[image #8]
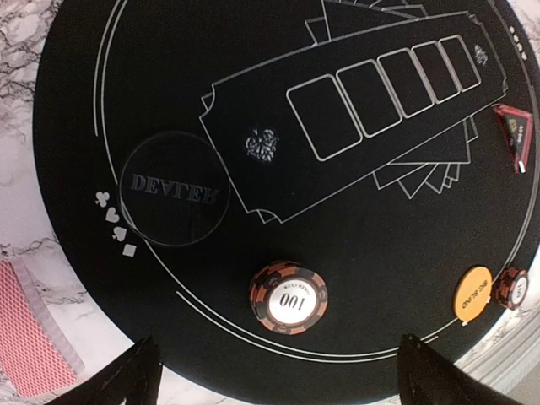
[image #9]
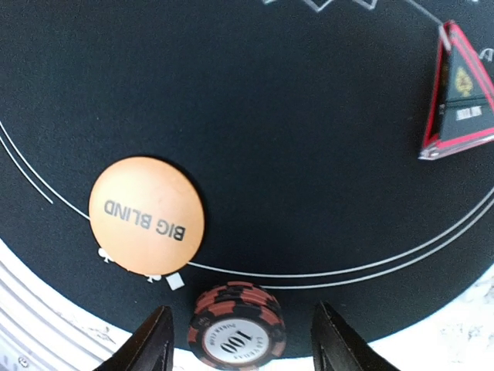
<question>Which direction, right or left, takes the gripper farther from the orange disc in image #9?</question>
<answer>Right</answer>
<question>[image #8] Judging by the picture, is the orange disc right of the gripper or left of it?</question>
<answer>Right</answer>
